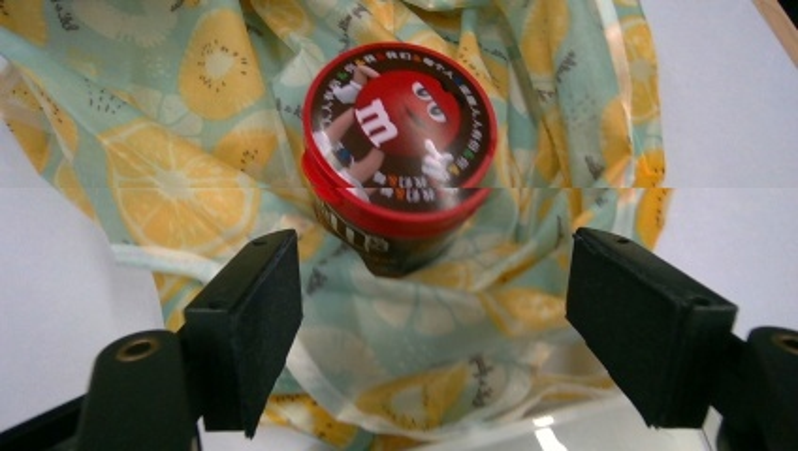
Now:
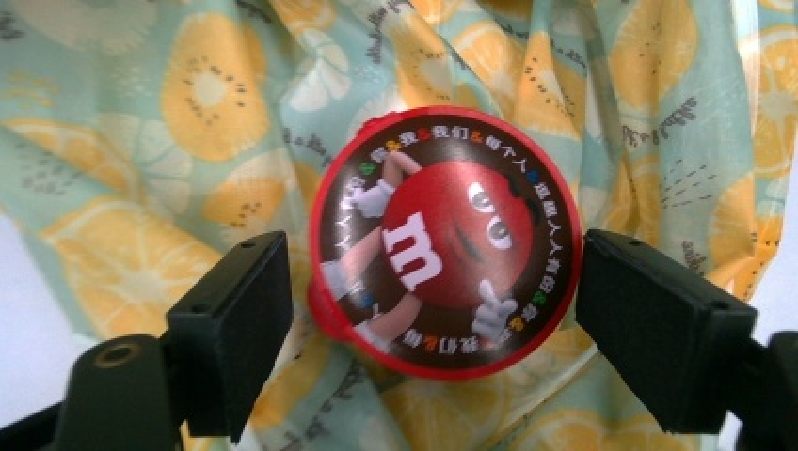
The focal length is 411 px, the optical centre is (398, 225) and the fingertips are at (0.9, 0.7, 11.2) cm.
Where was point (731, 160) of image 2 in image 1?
[603, 88]
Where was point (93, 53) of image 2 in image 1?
[128, 44]
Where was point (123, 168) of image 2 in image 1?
[151, 116]
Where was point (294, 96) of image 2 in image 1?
[283, 76]
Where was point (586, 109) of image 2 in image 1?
[511, 90]
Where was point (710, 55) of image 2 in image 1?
[578, 22]
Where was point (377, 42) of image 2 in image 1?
[346, 45]
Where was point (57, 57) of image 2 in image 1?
[102, 44]
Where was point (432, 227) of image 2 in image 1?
[389, 107]
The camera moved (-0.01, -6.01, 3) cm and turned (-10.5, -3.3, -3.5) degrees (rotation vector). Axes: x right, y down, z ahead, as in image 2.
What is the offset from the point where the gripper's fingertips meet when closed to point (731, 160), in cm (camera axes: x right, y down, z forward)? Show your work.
Same point in image 1: (603, 88)
Lens distortion: small
Corrected for the turn = (603, 88) rotated by (10.5, 3.3, 3.5) degrees = (664, 7)
Shift in y = 7 - 160 = -153 px
Pixels from centre = 7 - 225 = -218 px
Depth = (focal length * move down - pixels from centre * move ahead) / shift = (411 * (-6.01) - (-218) * 3) / (-153) = (-2470.11 - (-654)) / (-153) = -1816.11 / (-153) = 11.9 cm
Right of the camera ≈ 9.8 cm
Down from the camera ≈ -1.9 cm
From the fingertips = (right, down, depth) - fingertips = (9.8, -1.9, 11.9) - (0.9, 0.7, 11.2) = (8.9, -2.6, 0.7) cm
Is that point where the fingertips would close? no
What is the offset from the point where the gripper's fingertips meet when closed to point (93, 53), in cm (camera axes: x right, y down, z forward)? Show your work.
Same point in image 1: (128, 44)
Lens distortion: small
Corrected for the turn = (128, 44) rotated by (10.5, 3.3, 3.5) degrees = (148, -63)
Shift in y = -63 - 53 = -116 px
Pixels from centre = -63 - 225 = -288 px
Depth = (focal length * move down - pixels from centre * move ahead) / shift = (411 * (-6.01) - (-288) * 3) / (-116) = (-2470.11 - (-864)) / (-116) = -1606.11 / (-116) = 13.8 cm
Right of the camera = (x - centre x) * depth / focal length = (93 - 398) * 13.8 / 411 = -10.2 cm
Down from the camera = (y - centre y) * depth / focal length = (53 - 225) * 13.8 / 411 = -5.8 cm
From the fingertips = (right, down, depth) - fingertips = (-10.2, -5.8, 13.8) - (0.9, 0.7, 11.2) = (-11.1, -6.5, 2.6) cm
Is that point where the fingertips would close? no
